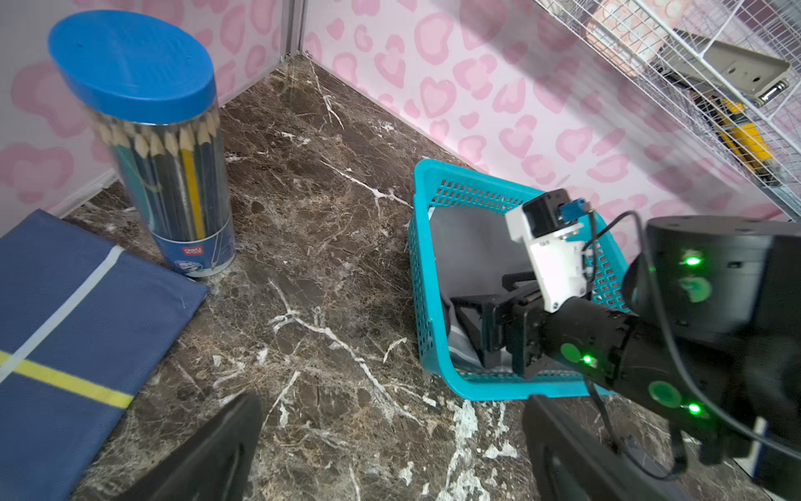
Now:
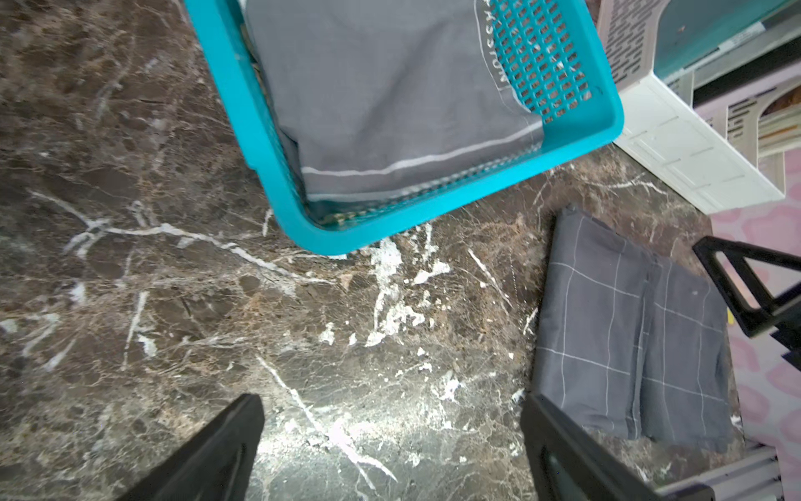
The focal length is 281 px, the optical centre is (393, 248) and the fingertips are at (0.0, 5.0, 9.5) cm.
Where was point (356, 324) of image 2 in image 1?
[431, 474]
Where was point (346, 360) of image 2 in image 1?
out of view
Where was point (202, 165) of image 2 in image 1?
[361, 298]
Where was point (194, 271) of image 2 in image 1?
[332, 369]
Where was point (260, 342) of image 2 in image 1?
[356, 454]
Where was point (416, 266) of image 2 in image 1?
[488, 438]
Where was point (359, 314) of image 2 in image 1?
[436, 465]
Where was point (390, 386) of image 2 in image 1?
out of view
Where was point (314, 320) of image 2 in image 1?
[400, 453]
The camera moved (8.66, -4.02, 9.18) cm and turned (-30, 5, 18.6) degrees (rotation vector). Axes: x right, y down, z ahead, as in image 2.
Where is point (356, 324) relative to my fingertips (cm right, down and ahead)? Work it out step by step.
Match in image 1: (431, 474)
Lens distortion: small
With the camera's turn undone = (431, 474) rotated by (30, -5, -18.6) degrees = (435, 278)
Disparity in x = 435 - 356 = 79 px
Pixels from centre = 435 - 393 = 42 px
Depth = (focal length * move right - pixels from centre * move ahead) / disparity = (281 * 8.66 - 42 * 9.18) / 79 = (2433.46 - 385.56) / 79 = 2047.9 / 79 = 25.9 cm
Right of the camera: about -3.4 cm
Down from the camera: about 6.5 cm
From the fingertips = (right, down, depth) - fingertips = (-3.4, 6.5, 25.9) - (0.0, 5.0, 9.5) = (-3.4, 1.5, 16.4) cm
Would closing now pinch that exact spot? no
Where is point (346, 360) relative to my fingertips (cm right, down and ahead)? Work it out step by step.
Match in image 1: out of view, so can't triangulate
Estimated depth: about 26.1 cm
Right of the camera: about -4.4 cm
Down from the camera: about 9.8 cm
From the fingertips = (right, down, depth) - fingertips = (-4.4, 9.8, 26.1) - (0.0, 5.0, 9.5) = (-4.4, 4.8, 16.6) cm
Would closing now pinch that exact spot? no
